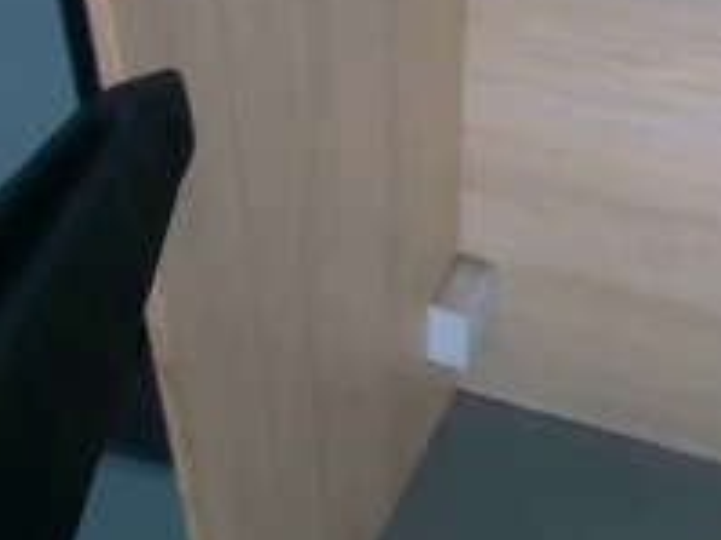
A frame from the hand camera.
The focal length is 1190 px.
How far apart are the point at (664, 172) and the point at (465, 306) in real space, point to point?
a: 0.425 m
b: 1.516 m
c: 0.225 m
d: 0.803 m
c
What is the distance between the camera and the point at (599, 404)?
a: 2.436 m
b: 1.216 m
b
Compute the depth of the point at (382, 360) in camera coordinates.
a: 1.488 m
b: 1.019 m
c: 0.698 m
b
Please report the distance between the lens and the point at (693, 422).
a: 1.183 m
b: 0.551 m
a
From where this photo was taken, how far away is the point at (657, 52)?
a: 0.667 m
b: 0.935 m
b
